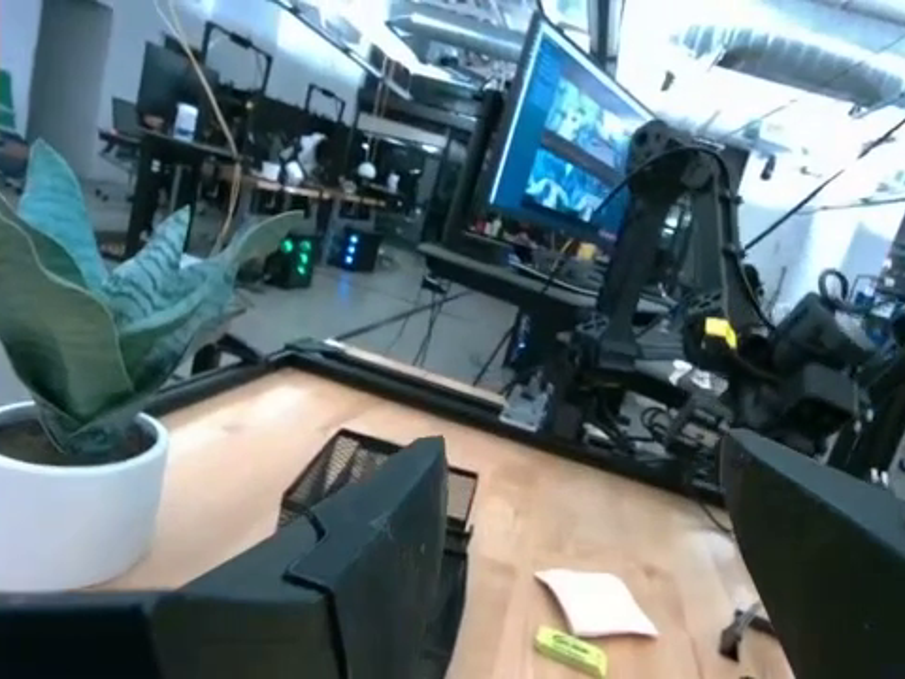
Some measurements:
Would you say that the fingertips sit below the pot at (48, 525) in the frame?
no

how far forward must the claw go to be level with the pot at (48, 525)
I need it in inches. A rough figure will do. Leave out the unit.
7

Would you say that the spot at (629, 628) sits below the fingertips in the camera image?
yes

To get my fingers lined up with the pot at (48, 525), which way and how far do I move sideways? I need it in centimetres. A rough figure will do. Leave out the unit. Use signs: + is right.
-26

